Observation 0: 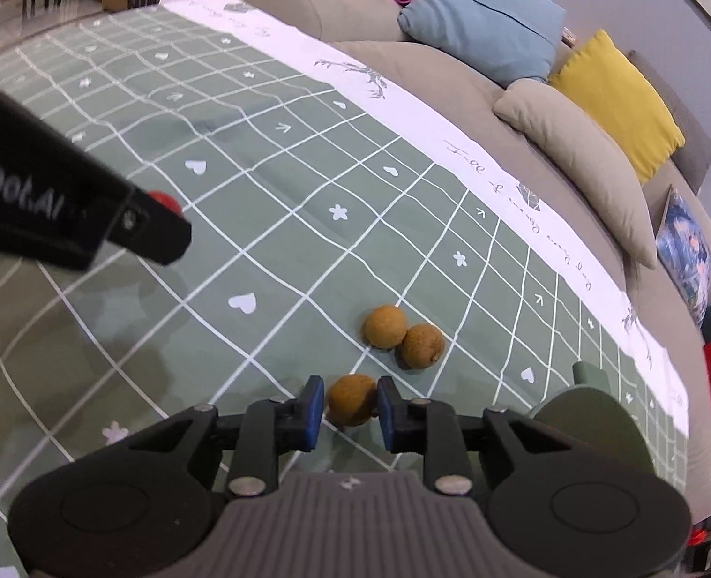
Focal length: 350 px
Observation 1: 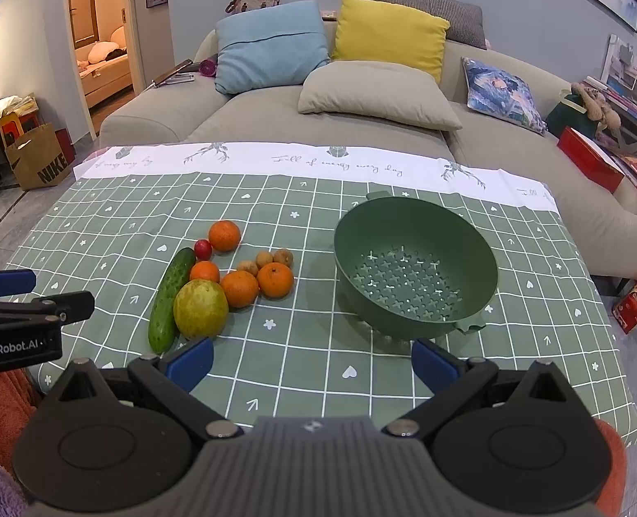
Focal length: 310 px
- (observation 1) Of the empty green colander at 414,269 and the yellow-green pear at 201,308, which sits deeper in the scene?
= empty green colander
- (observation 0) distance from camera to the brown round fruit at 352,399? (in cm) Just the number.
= 13.8
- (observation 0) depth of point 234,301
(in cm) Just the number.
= 17.9
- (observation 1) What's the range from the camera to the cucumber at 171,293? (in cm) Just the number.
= 32.9
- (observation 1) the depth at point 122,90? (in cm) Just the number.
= 277.1
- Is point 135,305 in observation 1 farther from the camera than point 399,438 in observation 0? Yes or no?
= Yes.
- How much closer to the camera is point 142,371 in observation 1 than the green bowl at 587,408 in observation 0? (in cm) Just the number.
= 7.8
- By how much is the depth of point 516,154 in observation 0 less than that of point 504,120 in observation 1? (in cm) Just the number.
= 38.7
